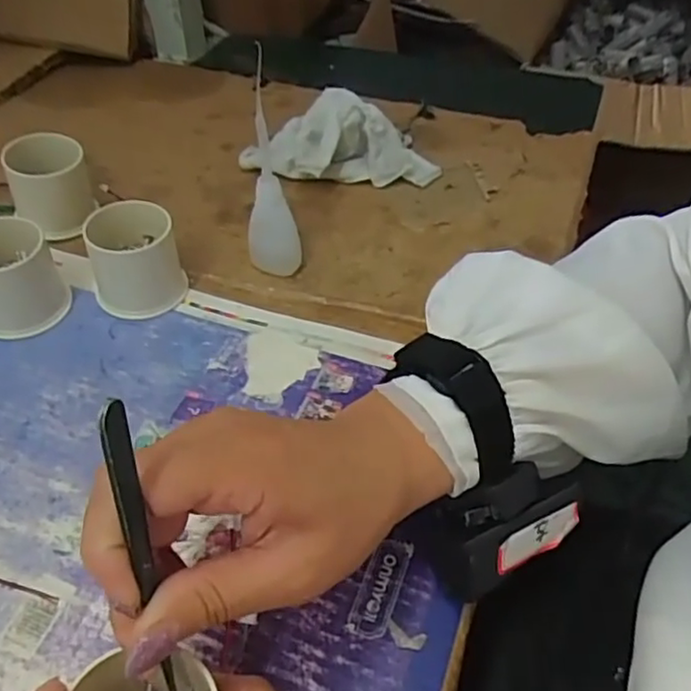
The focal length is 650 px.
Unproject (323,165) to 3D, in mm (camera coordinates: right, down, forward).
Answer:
(-16, -132, 487)

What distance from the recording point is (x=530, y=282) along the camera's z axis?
12.06 inches

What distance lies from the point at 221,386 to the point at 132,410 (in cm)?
4.9

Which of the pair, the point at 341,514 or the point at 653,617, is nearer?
the point at 341,514

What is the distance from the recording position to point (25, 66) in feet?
2.16

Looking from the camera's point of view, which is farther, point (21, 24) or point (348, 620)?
point (21, 24)

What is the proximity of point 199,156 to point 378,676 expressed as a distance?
41.6 cm

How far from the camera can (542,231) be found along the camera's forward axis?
46.8 cm

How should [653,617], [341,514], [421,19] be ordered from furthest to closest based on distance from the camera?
[421,19], [653,617], [341,514]

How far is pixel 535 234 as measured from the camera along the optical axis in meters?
0.46

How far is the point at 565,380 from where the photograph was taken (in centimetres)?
28.7

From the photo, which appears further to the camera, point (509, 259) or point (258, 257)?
point (258, 257)

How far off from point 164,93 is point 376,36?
55.0cm

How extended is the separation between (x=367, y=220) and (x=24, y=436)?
27.0 centimetres

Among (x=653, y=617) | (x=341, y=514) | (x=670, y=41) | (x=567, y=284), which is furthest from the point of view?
(x=670, y=41)

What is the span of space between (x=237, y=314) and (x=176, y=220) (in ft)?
0.36

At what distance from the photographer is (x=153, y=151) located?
52.4 centimetres

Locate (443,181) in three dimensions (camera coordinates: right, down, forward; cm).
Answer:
(7.6, -12.6, 51.3)

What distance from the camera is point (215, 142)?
21.50 inches

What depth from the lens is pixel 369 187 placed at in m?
0.51

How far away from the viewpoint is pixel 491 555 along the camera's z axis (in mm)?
264

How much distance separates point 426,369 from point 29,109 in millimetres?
495

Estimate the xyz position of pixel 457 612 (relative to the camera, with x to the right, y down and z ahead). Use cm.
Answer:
(4.7, 11.3, 27.6)
